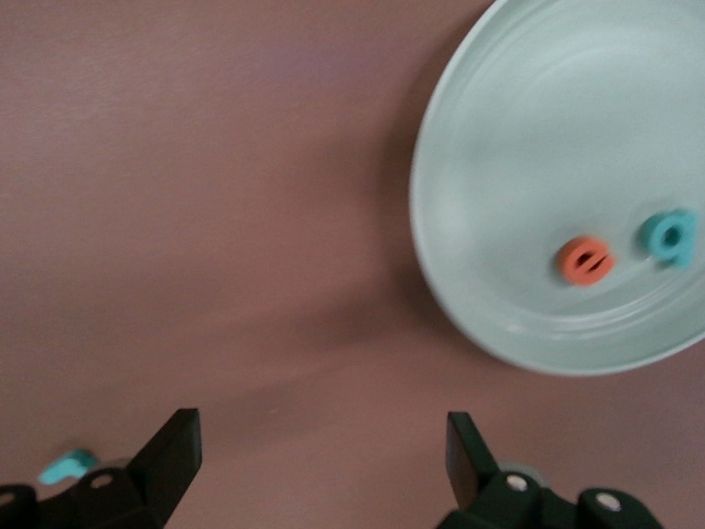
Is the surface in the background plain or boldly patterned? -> It is plain, with no bold pattern, just soft shading and shadows.
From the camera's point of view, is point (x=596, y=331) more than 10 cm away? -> yep
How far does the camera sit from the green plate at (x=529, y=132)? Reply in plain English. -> Maybe 20.1 cm.
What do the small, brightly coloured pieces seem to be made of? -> They seem to be made of plastic or foam.
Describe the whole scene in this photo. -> A pale, round dish holding two small letter-shaped pieces, one orange and one teal, sits on a brownish-pink surface and is cut off by the edge of the frame. Two black gripper fingers reach in from the bottom, and a small teal piece lies beside the left one.
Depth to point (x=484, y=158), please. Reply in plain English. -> I'd estimate 20.3 cm.
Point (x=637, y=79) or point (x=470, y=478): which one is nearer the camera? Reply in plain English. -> The nearer one is point (x=470, y=478).
